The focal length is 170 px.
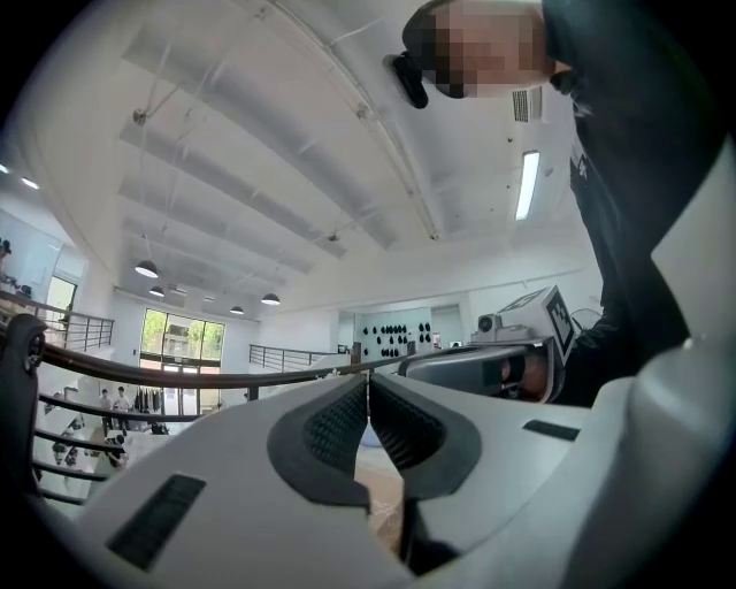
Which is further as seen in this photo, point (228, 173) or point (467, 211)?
point (467, 211)

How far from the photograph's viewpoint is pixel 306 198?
294.2 centimetres

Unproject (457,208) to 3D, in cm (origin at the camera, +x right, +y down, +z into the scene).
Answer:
(169.5, -154.7, 287.1)

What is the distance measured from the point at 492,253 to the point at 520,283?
0.785 m

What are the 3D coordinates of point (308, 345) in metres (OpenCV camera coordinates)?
(-1.765, 1.668, 5.067)

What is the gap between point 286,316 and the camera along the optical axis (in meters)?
5.844

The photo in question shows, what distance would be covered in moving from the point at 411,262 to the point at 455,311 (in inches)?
109.25

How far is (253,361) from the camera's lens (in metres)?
6.223

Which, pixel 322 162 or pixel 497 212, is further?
pixel 497 212

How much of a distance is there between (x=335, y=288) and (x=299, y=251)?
1.450m

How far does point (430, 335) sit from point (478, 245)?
3.053 metres

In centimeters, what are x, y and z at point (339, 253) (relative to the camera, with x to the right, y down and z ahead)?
(-75.0, -106.4, 481.3)

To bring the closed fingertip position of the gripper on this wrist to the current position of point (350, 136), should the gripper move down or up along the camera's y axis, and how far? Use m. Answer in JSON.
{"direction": "up", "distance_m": 2.085}

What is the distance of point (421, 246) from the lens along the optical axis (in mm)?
3834

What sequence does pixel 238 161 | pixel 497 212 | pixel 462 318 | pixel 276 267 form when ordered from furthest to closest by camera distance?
1. pixel 276 267
2. pixel 462 318
3. pixel 497 212
4. pixel 238 161

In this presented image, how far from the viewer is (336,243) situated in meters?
4.493

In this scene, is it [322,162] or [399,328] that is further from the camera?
[399,328]

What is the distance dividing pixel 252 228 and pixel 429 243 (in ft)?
13.606

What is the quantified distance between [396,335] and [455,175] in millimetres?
4742

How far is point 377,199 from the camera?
2.950 meters

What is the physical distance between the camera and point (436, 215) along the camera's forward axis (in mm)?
2941

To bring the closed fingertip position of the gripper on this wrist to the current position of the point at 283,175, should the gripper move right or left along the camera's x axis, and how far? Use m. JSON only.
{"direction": "left", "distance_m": 1.378}

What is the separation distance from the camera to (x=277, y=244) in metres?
4.278

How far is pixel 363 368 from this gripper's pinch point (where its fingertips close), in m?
1.892

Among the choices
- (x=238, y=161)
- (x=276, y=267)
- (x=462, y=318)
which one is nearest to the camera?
(x=238, y=161)

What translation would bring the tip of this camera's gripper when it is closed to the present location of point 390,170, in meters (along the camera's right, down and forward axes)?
(0.356, -1.888, 2.222)

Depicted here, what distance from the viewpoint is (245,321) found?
20.859 feet
